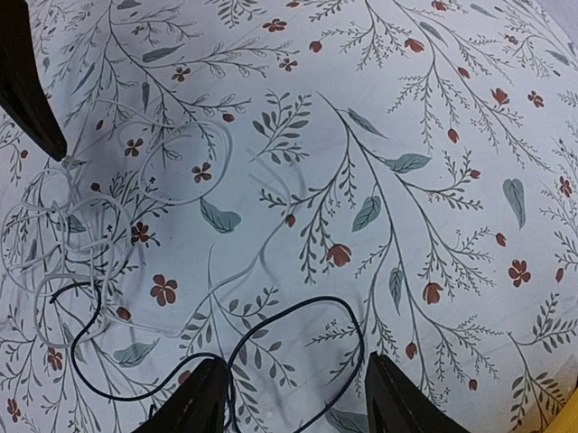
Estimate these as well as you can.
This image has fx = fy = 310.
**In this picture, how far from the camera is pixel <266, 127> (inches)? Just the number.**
6.9

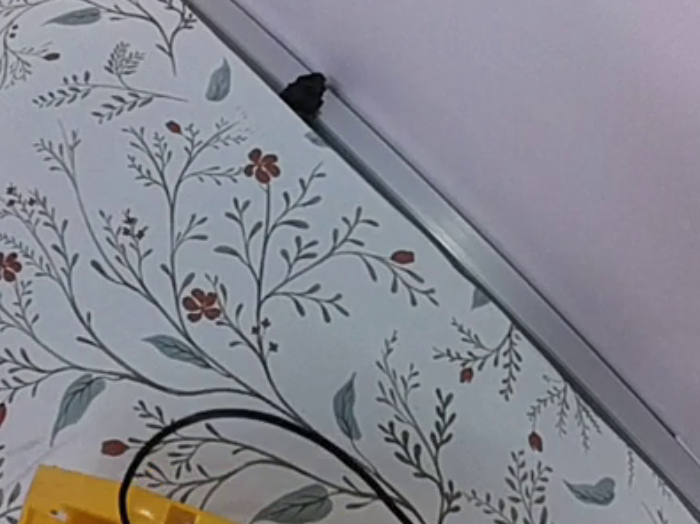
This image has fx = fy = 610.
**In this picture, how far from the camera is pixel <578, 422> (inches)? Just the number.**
10.2

